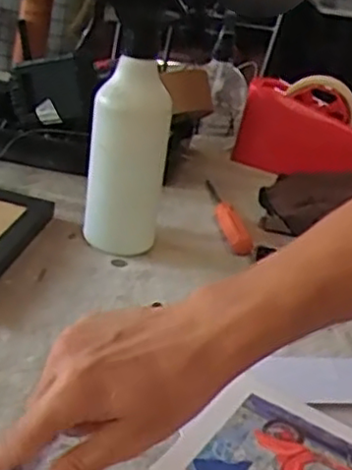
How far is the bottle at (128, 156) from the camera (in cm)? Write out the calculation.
Edges: (139, 59), (113, 255)
True size ≈ 18.2 cm
Size in pixels = √((139 − 113)² + (255 − 59)²) = 198 px
Focal length ≈ 670 px
Distance from the camera = focal length × true size / size in pixels = 670 × 18.2 / 198 = 61.6 cm
